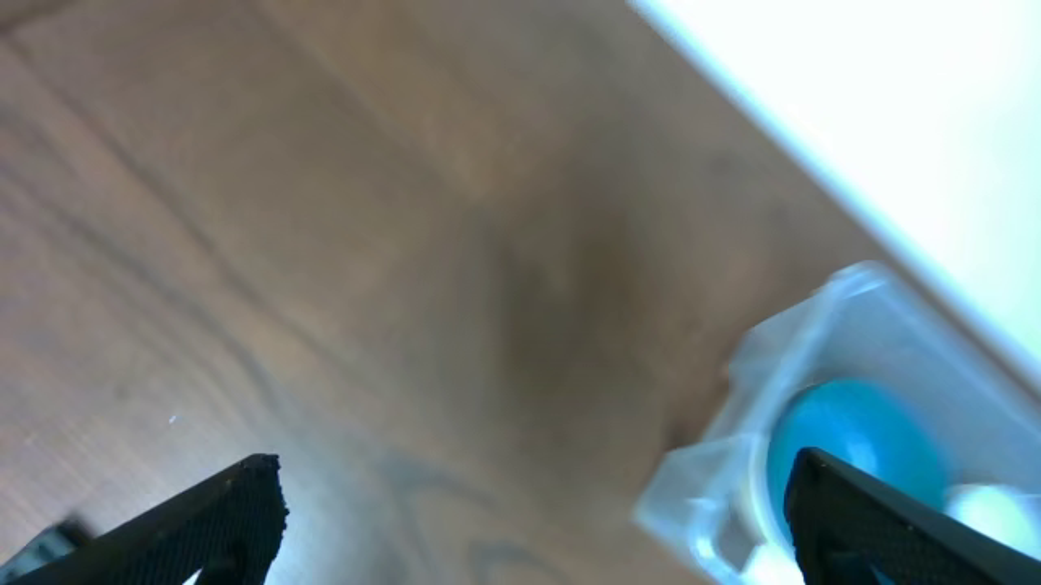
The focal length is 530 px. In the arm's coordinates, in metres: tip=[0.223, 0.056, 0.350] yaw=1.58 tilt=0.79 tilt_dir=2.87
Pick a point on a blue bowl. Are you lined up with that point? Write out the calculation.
Blue bowl: pixel (843, 416)
Where the gripper would land if it went straight down: (399, 459)
Error right in the picture ~ 0.354 m
Error up in the picture ~ 0.038 m
Picture right, in the arm's axes = (cos(yaw), sin(yaw)) = (cos(1.58), sin(1.58)) = (-0.009, 1.000)
Picture up, in the arm's axes = (-sin(yaw), cos(yaw)) = (-1.000, -0.009)
Move = error right * picture right + error up * picture up = 0.354 * (-0.009, 1.000) + 0.038 * (-1.000, -0.009) = (-0.041, 0.354) m
Goal = tip + move = (0.223, 0.056) + (-0.041, 0.354) = (0.182, 0.410) m
Distance to move = sqrt((-0.041)**2 + 0.354**2) = 0.356 m
Lined up (within 0.02 m)? 0.356 >= 0.02, so no
